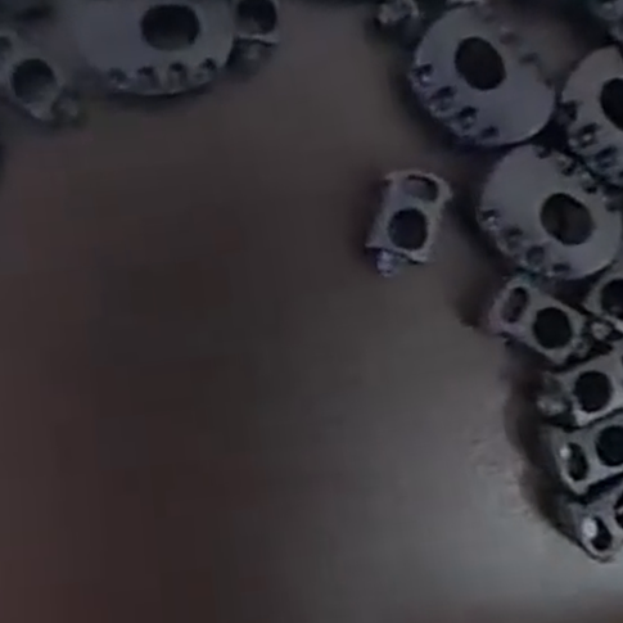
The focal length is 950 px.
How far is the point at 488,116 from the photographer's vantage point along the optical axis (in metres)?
0.138

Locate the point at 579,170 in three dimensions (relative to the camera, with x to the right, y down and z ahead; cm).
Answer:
(4.0, -2.1, 14.3)

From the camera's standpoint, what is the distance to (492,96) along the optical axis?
138 millimetres

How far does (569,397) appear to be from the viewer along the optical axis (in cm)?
14.4

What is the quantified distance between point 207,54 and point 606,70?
0.059 metres

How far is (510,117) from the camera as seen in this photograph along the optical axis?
0.138m

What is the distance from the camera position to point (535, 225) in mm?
140

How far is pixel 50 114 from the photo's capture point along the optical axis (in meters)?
0.129

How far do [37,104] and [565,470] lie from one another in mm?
93

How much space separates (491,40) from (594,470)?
0.065m

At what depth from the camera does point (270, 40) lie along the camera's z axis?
0.442 feet

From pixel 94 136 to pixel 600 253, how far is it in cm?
8.0

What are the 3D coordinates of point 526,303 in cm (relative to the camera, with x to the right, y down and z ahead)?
(3.1, -0.1, 14.3)

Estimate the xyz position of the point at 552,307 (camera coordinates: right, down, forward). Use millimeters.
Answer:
(35, -1, 144)

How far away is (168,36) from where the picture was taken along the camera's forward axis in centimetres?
12.9

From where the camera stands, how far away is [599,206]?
0.142m

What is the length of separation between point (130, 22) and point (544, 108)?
0.201 feet
